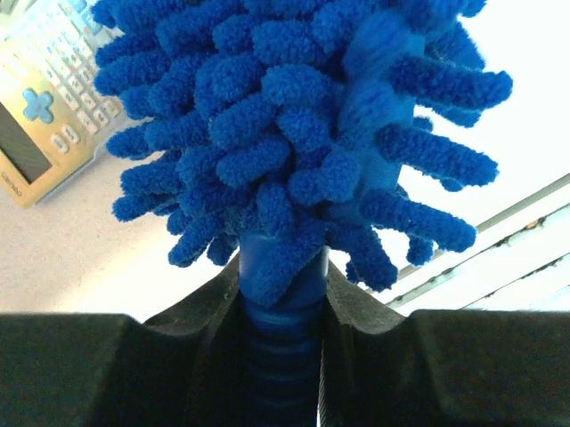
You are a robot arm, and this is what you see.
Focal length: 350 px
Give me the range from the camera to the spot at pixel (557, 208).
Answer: 0.207 metres
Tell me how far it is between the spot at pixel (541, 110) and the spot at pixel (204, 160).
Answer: 0.202 metres
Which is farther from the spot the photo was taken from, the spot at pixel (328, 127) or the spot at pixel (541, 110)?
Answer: the spot at pixel (541, 110)
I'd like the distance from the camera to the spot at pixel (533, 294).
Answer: 0.222 metres
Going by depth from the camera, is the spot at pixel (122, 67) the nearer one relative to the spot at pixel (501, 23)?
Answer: yes
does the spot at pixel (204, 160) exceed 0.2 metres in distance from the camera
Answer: no
